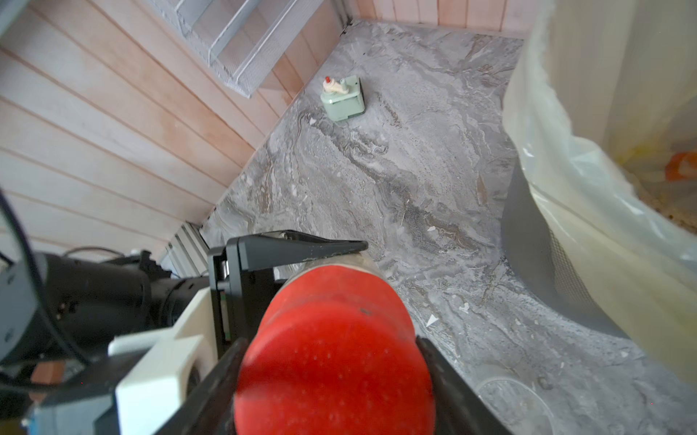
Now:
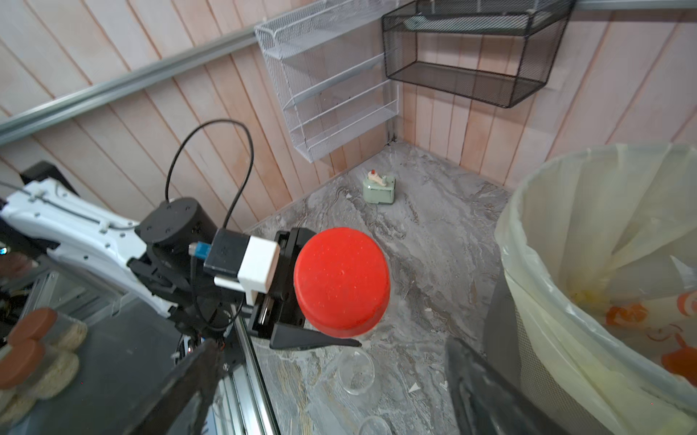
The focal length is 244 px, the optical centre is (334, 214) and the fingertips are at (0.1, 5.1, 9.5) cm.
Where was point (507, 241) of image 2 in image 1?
[529, 133]
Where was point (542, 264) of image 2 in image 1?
[606, 166]
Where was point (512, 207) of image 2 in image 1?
[531, 63]
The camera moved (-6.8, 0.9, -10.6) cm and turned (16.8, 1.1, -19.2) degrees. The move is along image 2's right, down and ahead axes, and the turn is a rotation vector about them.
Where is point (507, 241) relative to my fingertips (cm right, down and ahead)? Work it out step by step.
Match in image 1: (529, 133)
Lens distortion: small, but non-square pixels can throw off triangulation
Depth by eye ≈ 24.1 cm
Right of the camera ≈ 17.1 cm
Down from the camera ≈ 2.5 cm
Offset = (right, down, depth) - fingertips = (17.1, 2.5, 24.1) - (0.1, 5.1, 9.5) = (17.0, -2.6, 14.6) cm
Between the fingers? no
